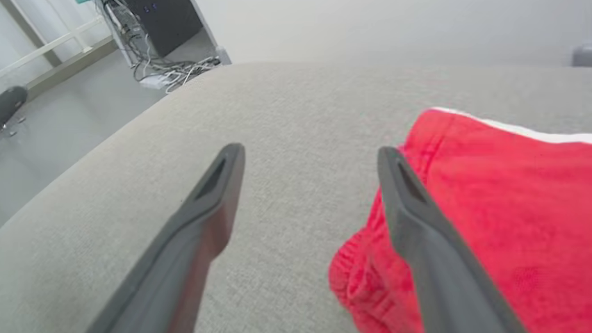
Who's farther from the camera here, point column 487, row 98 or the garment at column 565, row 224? point column 487, row 98
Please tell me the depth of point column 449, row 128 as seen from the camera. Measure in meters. 0.192 m
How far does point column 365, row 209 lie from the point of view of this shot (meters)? 0.239 m
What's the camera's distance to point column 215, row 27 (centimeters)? 104.9 cm
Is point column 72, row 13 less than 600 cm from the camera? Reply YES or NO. YES
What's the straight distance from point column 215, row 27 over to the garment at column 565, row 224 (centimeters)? 108.9 cm
